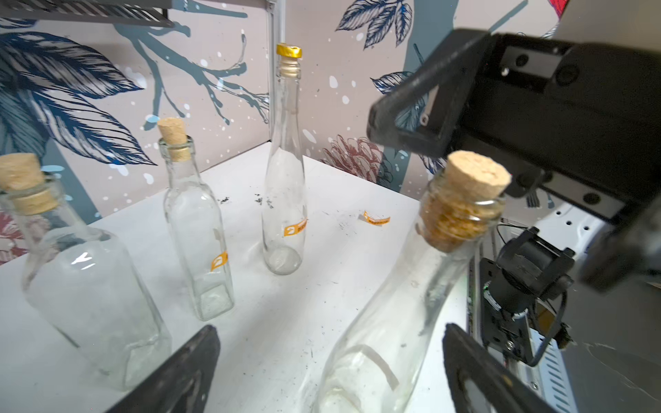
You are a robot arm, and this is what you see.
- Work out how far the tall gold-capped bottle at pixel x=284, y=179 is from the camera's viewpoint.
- 333 millimeters
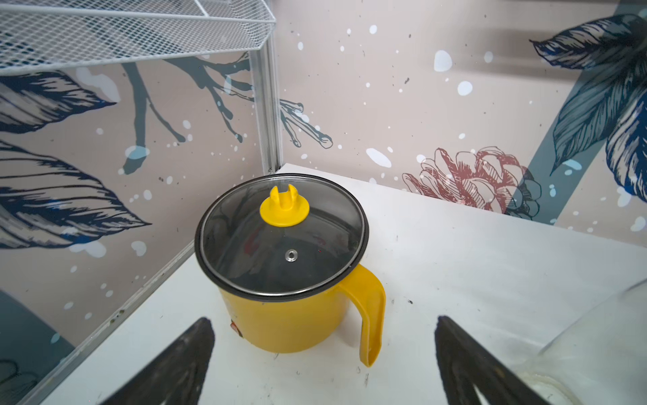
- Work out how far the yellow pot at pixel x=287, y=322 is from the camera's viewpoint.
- 199 millimeters
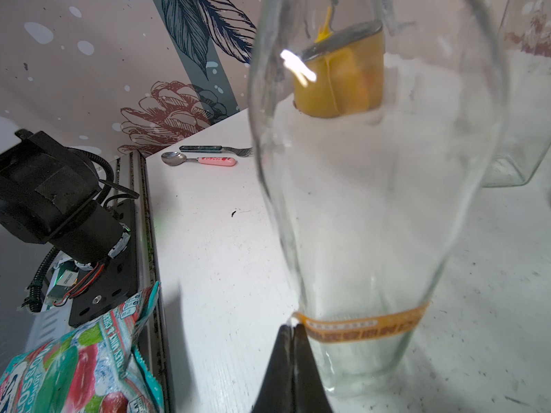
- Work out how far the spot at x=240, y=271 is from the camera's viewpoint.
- 266 millimeters
